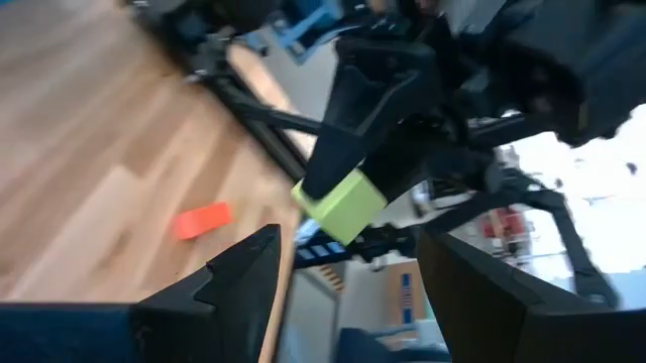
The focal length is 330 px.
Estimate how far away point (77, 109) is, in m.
0.331
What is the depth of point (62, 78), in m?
0.327
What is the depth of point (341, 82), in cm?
18.2
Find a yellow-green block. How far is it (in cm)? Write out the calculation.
Location: (344, 212)
Edges: (316, 221), (363, 174)
Span in the image = sqrt((363 - 316)**2 + (221 - 174)**2) = 66 px
Physical span ~ 3.5 cm
Depth = focal length * physical span / span in the image = 330 * 3.5 / 66 = 17.5 cm
